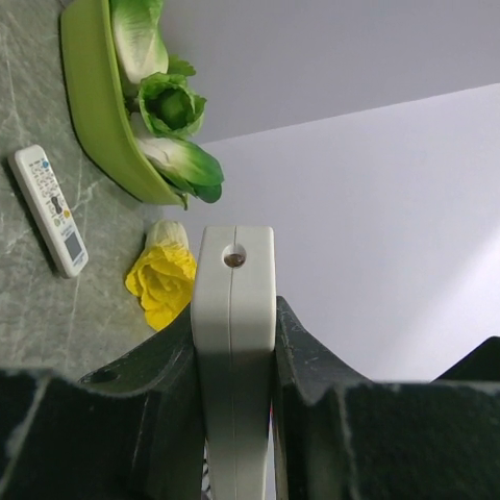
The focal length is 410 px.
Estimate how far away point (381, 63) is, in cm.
85.6
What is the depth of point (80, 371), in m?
0.43
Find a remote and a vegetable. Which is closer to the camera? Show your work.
Remote: pixel (30, 166), depth: about 37.4 cm
Vegetable: pixel (172, 109), depth: about 53.2 cm
Compare the depths: 37.4 < 53.2
Closer to the camera: remote
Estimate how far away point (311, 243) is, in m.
0.93
